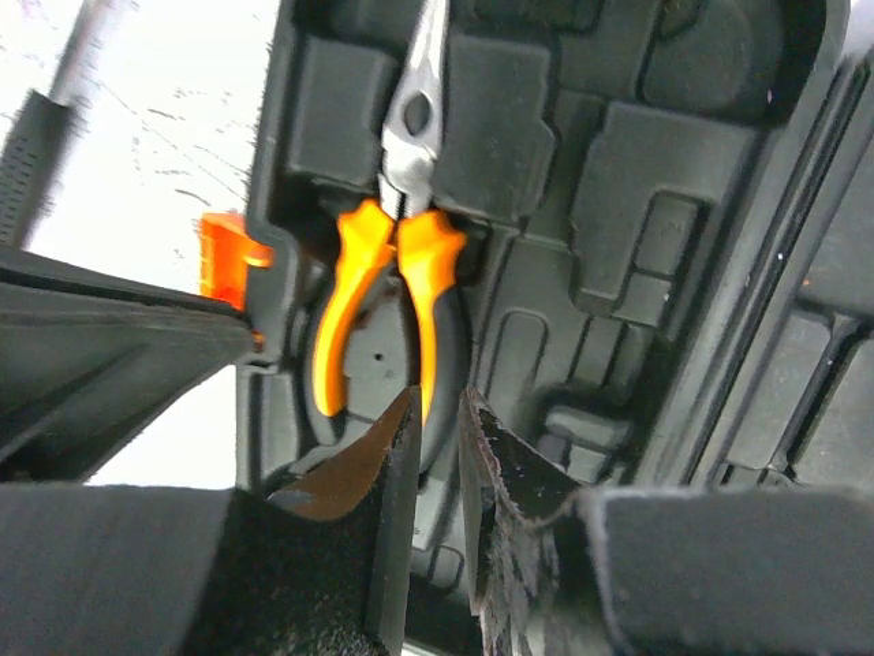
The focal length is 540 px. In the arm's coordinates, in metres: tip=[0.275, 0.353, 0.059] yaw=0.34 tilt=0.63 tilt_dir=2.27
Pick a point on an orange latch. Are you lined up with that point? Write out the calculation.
Orange latch: at (228, 252)
Going straight down, the gripper lands at: (465, 362)
Offset right in the image ≈ -0.094 m
Offset up in the image ≈ 0.033 m
Image right, in the arm's axes = (cos(yaw), sin(yaw)) = (cos(0.34), sin(0.34)) = (0.943, 0.333)
Image up, in the arm's axes = (-sin(yaw), cos(yaw)) = (-0.333, 0.943)
Move = offset right × image right + offset up × image up = -0.094 × (0.943, 0.333) + 0.033 × (-0.333, 0.943) = (-0.100, 0.000) m
Target = tip + move = (0.275, 0.353) + (-0.100, 0.000) = (0.175, 0.353) m
Distance to move = √((-0.100)² + 0.000²) = 0.100 m
Lined up (within 0.02 m)? 0.100 ≥ 0.02, so no
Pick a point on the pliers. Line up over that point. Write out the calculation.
Pliers: at (399, 228)
Going straight down, the gripper lands at: (465, 362)
Offset right in the image ≈ -0.021 m
Offset up in the image ≈ 0.043 m
Image right, in the arm's axes = (cos(yaw), sin(yaw)) = (cos(0.34), sin(0.34)) = (0.943, 0.333)
Image up, in the arm's axes = (-sin(yaw), cos(yaw)) = (-0.333, 0.943)
Move = offset right × image right + offset up × image up = -0.021 × (0.943, 0.333) + 0.043 × (-0.333, 0.943) = (-0.034, 0.034) m
Target = tip + move = (0.275, 0.353) + (-0.034, 0.034) = (0.241, 0.387) m
Distance to move = √((-0.034)² + 0.034²) = 0.048 m
Already lined up (within 0.02 m)? 0.048 ≥ 0.02, so no
